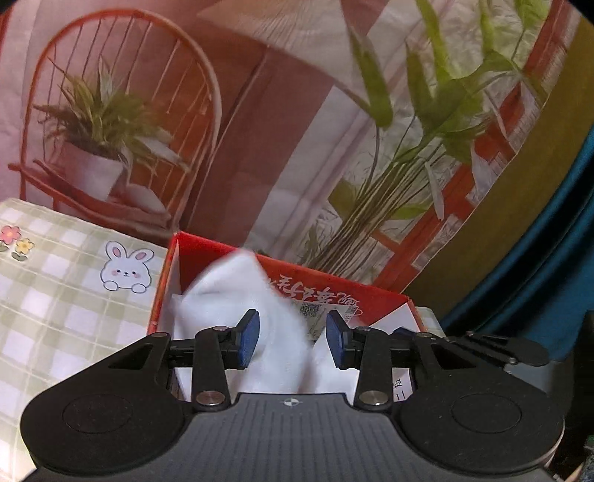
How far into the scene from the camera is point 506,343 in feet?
0.566

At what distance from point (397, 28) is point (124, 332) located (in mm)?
534

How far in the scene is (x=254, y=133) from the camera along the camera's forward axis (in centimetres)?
38.8

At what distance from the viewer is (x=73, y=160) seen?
0.365 m

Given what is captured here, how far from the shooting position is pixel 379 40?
0.298 meters

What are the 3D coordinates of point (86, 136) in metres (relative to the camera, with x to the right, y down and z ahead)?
(-0.348, -0.193, 0.346)

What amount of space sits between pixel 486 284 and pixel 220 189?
72.2cm

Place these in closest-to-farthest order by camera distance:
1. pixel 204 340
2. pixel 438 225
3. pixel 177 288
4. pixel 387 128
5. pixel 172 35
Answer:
pixel 204 340, pixel 177 288, pixel 172 35, pixel 387 128, pixel 438 225

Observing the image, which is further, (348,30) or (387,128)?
(387,128)

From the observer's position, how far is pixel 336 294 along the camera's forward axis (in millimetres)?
316

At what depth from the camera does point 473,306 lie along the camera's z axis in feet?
2.187

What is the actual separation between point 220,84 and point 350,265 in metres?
0.413

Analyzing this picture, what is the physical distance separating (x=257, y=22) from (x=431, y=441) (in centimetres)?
42.7

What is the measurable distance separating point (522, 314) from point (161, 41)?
0.950 metres

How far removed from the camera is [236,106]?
357 millimetres

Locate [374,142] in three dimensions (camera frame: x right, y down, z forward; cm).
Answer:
(13.1, -17.2, 40.5)

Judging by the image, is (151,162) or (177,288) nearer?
(177,288)

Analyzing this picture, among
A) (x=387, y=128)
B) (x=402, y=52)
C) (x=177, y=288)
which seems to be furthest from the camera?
(x=387, y=128)

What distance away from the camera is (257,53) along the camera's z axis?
0.309m

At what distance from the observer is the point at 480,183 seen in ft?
1.487

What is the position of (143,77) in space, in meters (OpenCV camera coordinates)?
(-0.219, -0.256, 0.307)

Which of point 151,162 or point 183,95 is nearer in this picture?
point 183,95

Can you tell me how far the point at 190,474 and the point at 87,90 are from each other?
50.2 cm
